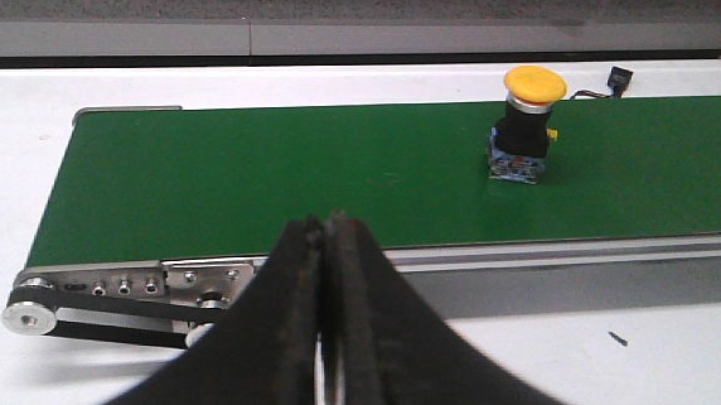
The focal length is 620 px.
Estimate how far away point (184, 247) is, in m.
0.365
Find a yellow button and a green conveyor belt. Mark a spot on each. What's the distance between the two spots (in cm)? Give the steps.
Yellow button: at (532, 83), depth ≈ 39.5 cm
Green conveyor belt: at (154, 184), depth ≈ 40.8 cm
Offset in the image plane ≈ 25.3 cm
Depth offset = 40.8 − 39.5 = 1.3 cm
Total distance = √(offset in the image plane² + depth offset²) = √(25.3² + 1.3²) = 25.3 cm
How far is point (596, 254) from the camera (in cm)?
39.2
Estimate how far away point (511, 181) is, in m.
0.426
